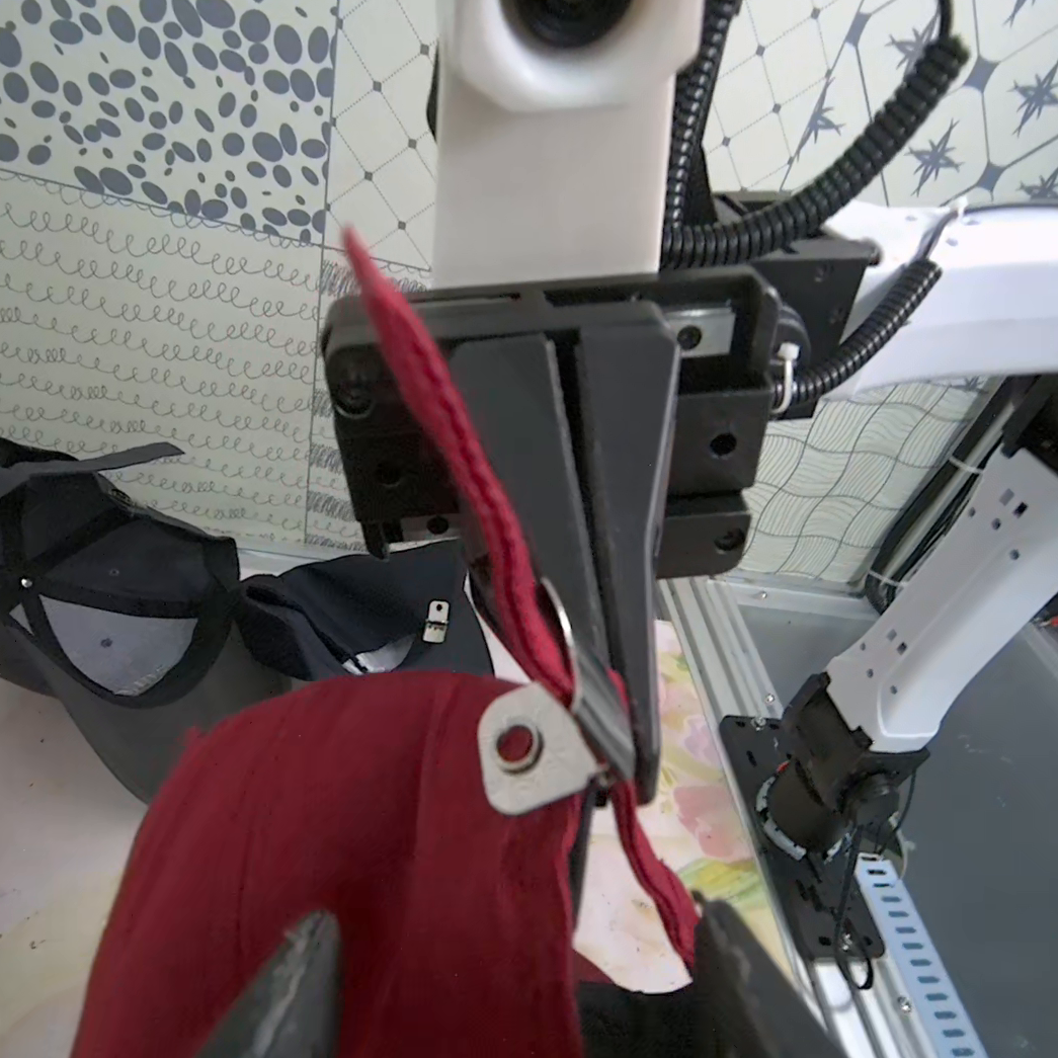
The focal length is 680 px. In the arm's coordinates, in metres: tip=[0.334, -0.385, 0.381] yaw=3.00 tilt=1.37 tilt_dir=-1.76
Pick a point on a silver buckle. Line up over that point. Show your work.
Silver buckle: pixel (533, 752)
Where the gripper would land: (518, 945)
Gap right in the image ~ -0.002 m
Gap up in the image ~ 0.016 m
Image right, in the arm's axes = (cos(yaw), sin(yaw)) = (cos(3.00), sin(3.00)) = (-0.990, 0.141)
Image up, in the arm's axes = (-sin(yaw), cos(yaw)) = (-0.141, -0.990)
Move = gap right * image right + gap up * image up = -0.002 * (-0.990, 0.141) + 0.016 * (-0.141, -0.990) = (0.000, -0.016) m
New position = tip + move = (0.334, -0.385) + (0.000, -0.016) = (0.334, -0.401) m
Distance to move = sqrt(0.000**2 + (-0.016)**2) = 0.016 m
Lined up already (within 0.02 m)? 0.016 < 0.02, so yes
